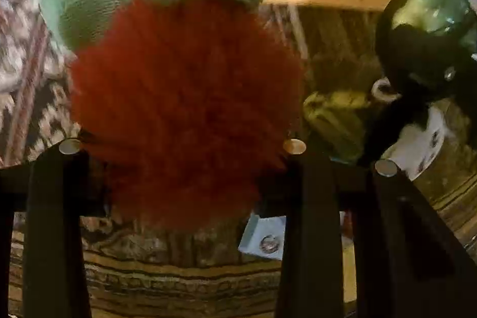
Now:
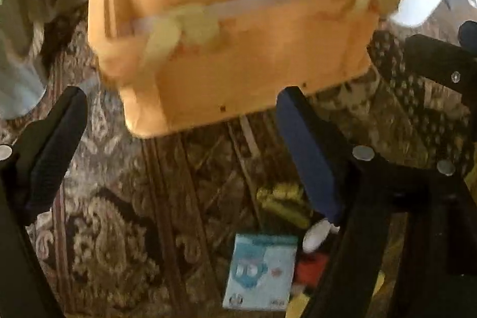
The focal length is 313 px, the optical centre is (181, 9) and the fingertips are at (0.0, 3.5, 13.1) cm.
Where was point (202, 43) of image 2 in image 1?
out of view
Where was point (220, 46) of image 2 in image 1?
out of view
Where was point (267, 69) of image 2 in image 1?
out of view
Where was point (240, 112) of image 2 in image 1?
[293, 0]
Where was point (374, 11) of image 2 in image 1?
out of view
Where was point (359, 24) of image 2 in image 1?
out of view
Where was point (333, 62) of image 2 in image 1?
out of view
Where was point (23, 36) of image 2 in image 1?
out of view
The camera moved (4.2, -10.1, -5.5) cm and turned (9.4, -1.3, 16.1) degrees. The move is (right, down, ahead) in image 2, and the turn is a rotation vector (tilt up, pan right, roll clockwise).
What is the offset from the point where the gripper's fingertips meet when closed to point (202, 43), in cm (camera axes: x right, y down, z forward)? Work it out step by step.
Same point in image 1: out of view, so can't triangulate
Depth ≈ 21.4 cm
Right of the camera = (x - centre x) · depth / focal length = (202 - 181) · 21.4 / 313 = 1.4 cm
Down from the camera = (y - centre y) · depth / focal length = (43 - 9) · 21.4 / 313 = 2.3 cm
From the fingertips = (right, down, depth) - fingertips = (1.4, 2.3, 21.4) - (0.0, 3.5, 13.1) = (1.4, -1.2, 8.3) cm
Between the fingers? no
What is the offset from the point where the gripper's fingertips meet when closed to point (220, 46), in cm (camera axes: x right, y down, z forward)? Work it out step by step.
Same point in image 1: out of view, so can't triangulate
Depth ≈ 23.0 cm
Right of the camera = (x - centre x) · depth / focal length = (220 - 181) · 23.0 / 313 = 2.9 cm
Down from the camera = (y - centre y) · depth / focal length = (46 - 9) · 23.0 / 313 = 2.7 cm
From the fingertips = (right, down, depth) - fingertips = (2.9, 2.7, 23.0) - (0.0, 3.5, 13.1) = (2.9, -0.8, 9.9) cm
Between the fingers? no
